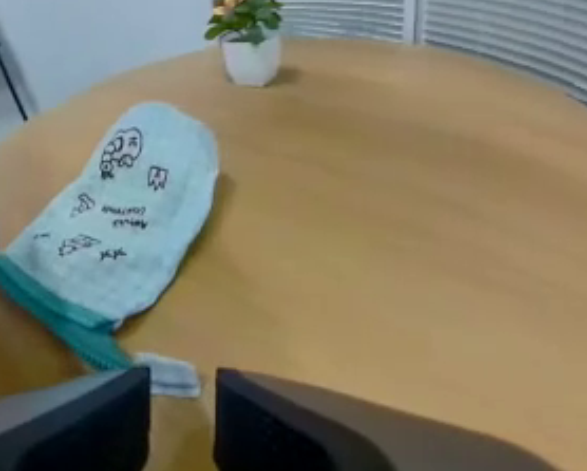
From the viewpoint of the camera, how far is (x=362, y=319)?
0.177 m

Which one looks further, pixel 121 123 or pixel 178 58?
pixel 178 58

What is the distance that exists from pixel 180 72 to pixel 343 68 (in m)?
0.305

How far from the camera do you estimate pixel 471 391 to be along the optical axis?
0.493 feet

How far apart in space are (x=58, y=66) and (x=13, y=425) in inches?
70.91

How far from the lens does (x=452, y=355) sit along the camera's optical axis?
0.538ft

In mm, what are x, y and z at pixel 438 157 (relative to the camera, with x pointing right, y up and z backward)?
(140, 72, -306)

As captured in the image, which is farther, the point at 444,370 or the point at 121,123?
the point at 121,123

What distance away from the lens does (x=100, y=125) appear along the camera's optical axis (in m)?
0.377

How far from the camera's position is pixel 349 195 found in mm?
258

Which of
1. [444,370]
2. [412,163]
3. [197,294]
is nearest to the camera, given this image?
[444,370]

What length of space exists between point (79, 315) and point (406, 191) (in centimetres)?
25.2

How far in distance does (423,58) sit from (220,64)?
0.403 metres

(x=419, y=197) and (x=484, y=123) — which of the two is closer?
(x=419, y=197)

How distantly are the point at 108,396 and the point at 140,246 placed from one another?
126 millimetres

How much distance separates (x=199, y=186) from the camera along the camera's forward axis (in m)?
0.212

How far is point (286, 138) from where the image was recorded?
1.075ft

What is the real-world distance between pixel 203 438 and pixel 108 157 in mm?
199

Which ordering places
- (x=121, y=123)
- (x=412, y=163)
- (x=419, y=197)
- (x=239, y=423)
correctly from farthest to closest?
(x=412, y=163), (x=419, y=197), (x=121, y=123), (x=239, y=423)

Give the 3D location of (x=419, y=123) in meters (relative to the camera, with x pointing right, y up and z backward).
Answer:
(0.147, 0.123, -0.362)

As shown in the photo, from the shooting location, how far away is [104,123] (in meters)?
0.383

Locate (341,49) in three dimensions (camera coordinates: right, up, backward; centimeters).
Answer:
(11.9, 39.1, -64.5)

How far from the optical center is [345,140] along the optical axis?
326mm
